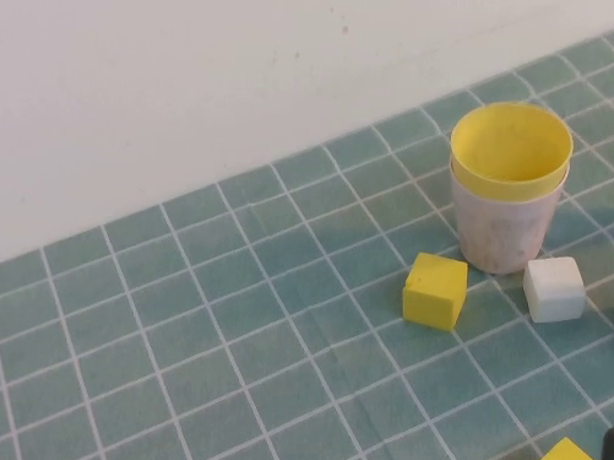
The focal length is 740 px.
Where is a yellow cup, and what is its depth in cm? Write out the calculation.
Position in the image: (511, 149)
Opposite edges: (452, 152), (571, 152)
Span in pixels = 571 - 452 = 119 px
Real span ≈ 7.7 cm
Depth = focal length × real span / span in pixels = 740 × 7.7 / 119 = 47.9 cm
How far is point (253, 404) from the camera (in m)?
0.495
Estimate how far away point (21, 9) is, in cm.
47.8
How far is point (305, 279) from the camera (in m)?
0.563
